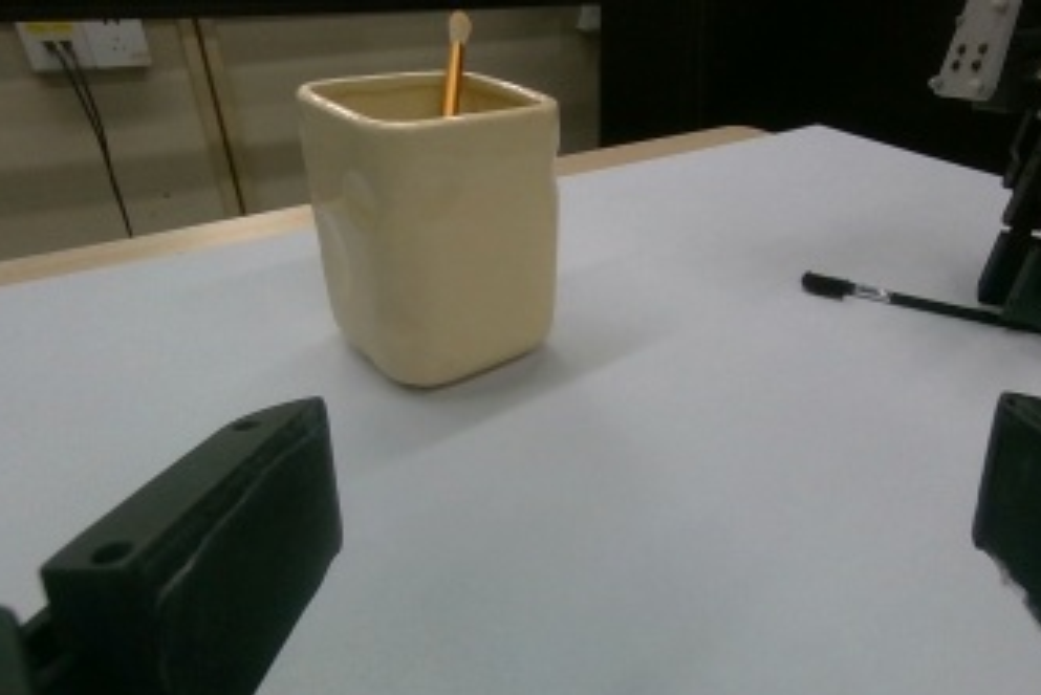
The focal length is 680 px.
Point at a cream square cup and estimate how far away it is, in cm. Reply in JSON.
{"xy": [432, 187], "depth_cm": 23.6}
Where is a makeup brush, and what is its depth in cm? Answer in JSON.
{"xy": [457, 39], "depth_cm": 29.6}
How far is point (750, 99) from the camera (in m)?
1.46
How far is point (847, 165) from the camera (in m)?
0.59
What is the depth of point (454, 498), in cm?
23.8
